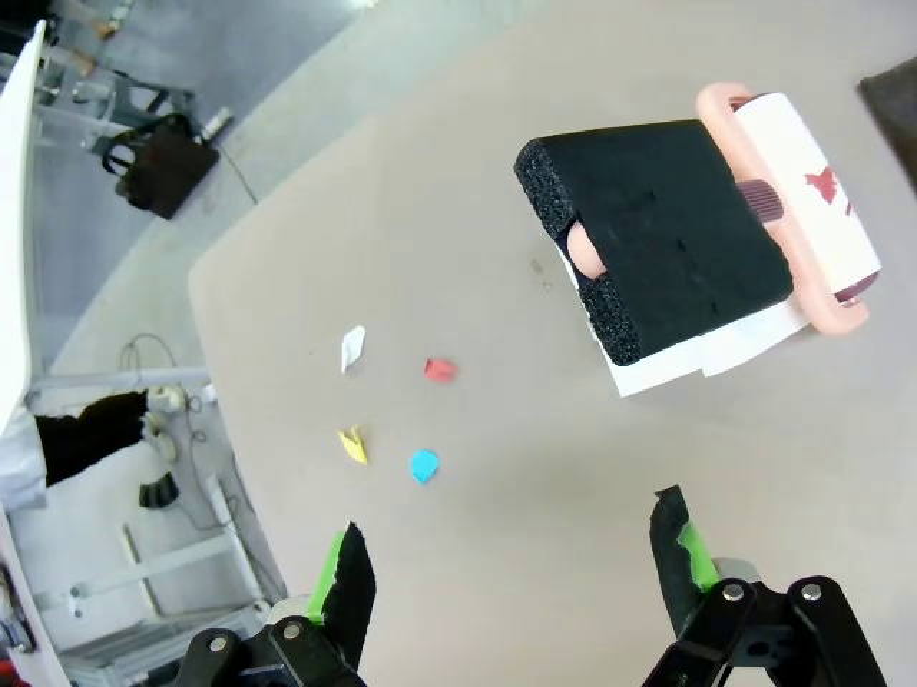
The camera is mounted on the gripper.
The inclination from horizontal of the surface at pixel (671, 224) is 42 deg.
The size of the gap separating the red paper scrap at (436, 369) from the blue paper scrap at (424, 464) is 47 millimeters.
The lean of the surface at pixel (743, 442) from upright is 90 deg.
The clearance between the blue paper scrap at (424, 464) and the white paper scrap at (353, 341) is 81 millimeters.
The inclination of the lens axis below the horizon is 65 deg.
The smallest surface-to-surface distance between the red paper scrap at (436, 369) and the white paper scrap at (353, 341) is 54 millimeters.
